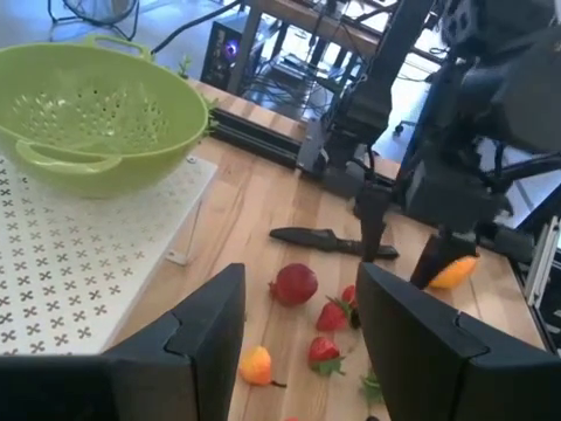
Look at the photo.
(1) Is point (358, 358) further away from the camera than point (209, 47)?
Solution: No
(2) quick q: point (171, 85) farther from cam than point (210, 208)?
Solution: No
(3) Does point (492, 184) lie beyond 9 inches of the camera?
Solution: Yes
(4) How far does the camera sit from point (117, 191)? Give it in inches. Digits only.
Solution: 9.3
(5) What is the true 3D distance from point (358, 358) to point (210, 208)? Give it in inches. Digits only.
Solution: 10.6
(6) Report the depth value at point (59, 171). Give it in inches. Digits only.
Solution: 7.6
